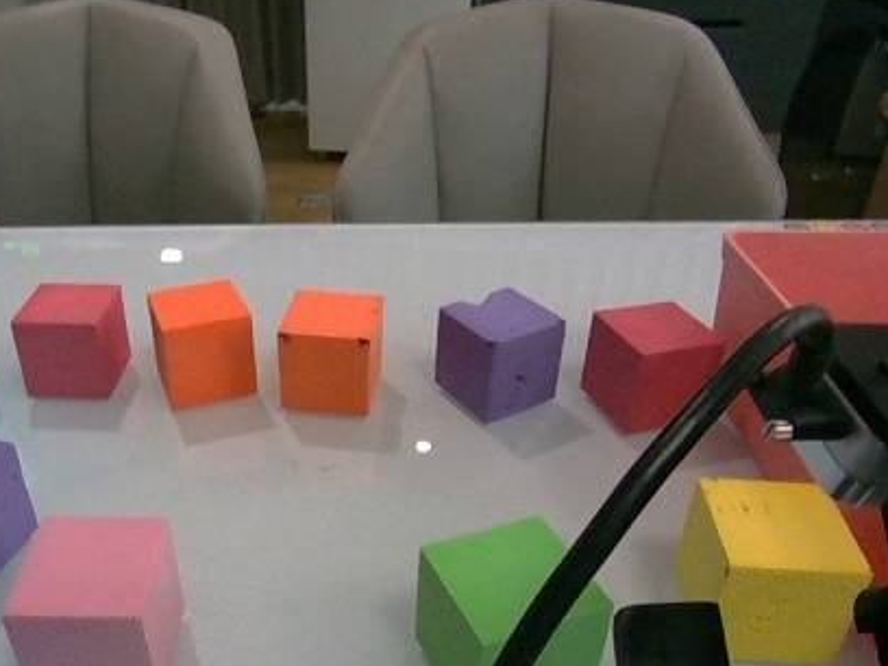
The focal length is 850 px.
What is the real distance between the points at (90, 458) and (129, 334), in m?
0.094
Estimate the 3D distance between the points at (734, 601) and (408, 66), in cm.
78.8
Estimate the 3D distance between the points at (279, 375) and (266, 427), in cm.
3.9
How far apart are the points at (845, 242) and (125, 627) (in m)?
0.833
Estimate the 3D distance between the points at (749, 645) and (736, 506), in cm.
6.4
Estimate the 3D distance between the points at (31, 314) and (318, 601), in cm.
28.1
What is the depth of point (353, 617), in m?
0.442
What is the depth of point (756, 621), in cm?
38.5
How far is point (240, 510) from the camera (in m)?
0.514
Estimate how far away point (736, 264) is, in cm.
52.2
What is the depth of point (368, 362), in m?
0.547
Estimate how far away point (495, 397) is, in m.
0.555
